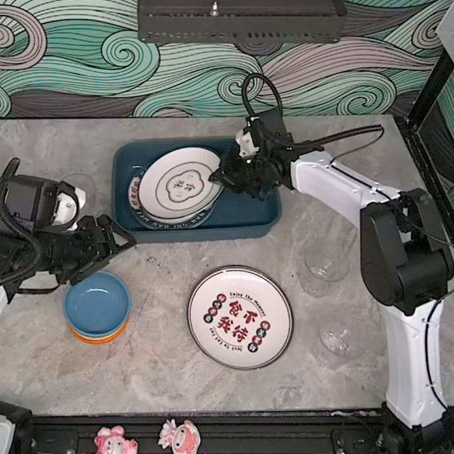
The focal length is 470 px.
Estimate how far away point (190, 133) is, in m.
1.229
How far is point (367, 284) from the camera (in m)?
0.613
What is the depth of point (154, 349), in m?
0.864
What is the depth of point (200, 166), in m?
1.053
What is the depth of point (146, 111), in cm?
127.5
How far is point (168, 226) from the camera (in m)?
1.006
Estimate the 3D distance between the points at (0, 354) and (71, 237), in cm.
34.4
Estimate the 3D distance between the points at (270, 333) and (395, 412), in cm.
25.8
